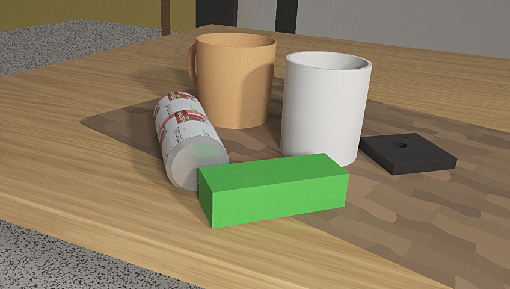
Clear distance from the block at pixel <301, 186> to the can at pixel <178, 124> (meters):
0.007
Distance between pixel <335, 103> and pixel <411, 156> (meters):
0.103
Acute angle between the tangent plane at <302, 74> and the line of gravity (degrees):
0
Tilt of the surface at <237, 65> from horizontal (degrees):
89
